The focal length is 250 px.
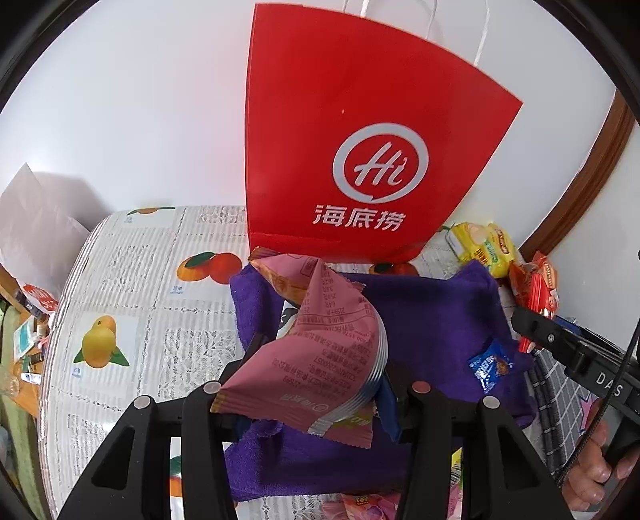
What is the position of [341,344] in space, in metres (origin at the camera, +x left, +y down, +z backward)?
(-0.008, 0.022, -0.078)

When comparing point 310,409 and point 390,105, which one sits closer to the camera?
point 310,409

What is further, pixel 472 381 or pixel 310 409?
pixel 472 381

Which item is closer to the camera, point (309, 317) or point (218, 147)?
point (309, 317)

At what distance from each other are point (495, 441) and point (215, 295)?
0.272m

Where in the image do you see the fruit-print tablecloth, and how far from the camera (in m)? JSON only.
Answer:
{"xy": [132, 296], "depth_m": 0.233}

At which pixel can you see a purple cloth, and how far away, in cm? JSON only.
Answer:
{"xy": [432, 312], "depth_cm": 28.9}

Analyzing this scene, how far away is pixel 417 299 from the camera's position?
28.6 centimetres

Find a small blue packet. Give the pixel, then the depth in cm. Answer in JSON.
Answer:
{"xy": [490, 366], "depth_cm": 23.5}

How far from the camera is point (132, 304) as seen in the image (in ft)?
0.747

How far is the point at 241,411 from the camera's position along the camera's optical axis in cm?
6.9

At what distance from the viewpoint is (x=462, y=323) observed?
0.945 ft

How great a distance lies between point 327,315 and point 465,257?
0.368 m

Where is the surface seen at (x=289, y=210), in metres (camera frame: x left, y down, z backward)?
(0.025, -0.065, -0.229)

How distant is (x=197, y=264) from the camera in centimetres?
28.0

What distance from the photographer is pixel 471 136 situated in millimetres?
155

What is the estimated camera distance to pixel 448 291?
289 mm

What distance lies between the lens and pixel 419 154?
0.175 m

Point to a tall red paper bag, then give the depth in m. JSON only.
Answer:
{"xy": [359, 140], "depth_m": 0.164}

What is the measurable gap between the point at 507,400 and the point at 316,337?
31.9 cm

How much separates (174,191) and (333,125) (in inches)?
10.88

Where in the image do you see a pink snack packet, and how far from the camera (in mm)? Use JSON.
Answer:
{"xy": [320, 360], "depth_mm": 74}
